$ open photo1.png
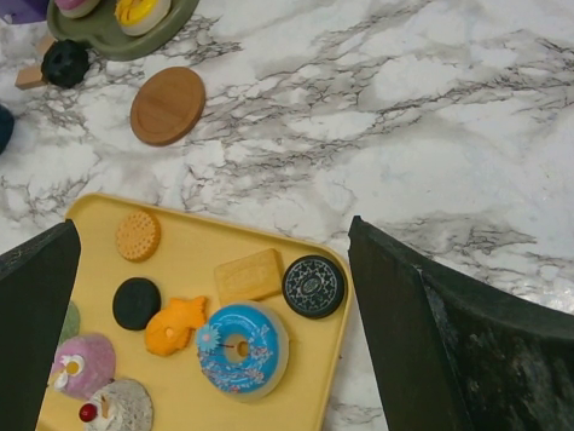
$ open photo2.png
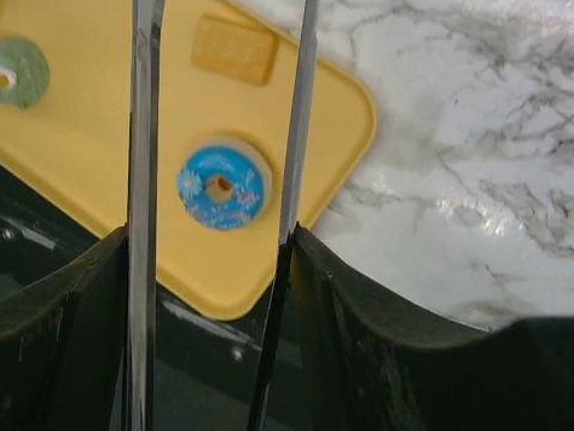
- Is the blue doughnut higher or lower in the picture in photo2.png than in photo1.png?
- Higher
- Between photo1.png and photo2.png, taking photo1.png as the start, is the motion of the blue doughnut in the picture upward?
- Yes
